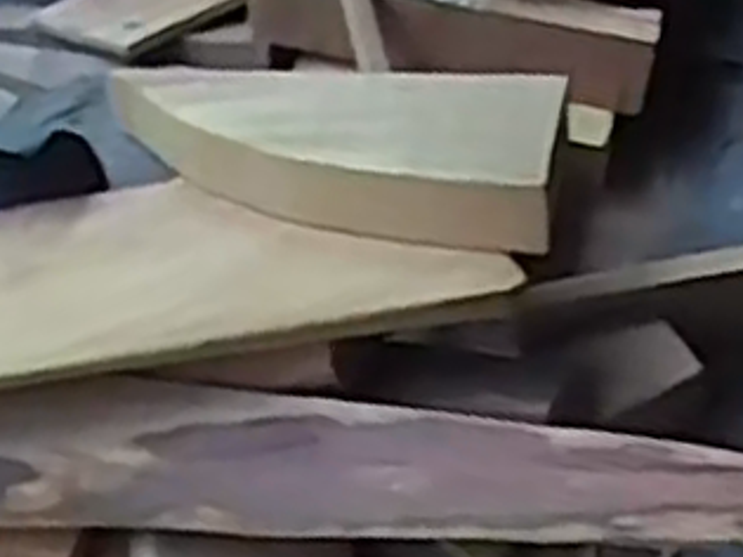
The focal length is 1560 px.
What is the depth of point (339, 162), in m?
0.726
